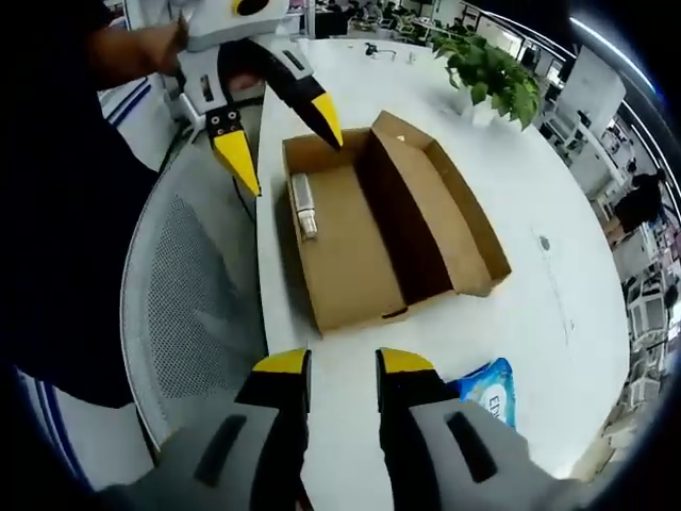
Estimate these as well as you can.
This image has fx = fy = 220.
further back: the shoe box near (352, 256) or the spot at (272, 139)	the spot at (272, 139)
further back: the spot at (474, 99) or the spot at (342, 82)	the spot at (342, 82)
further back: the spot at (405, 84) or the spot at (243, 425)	the spot at (405, 84)
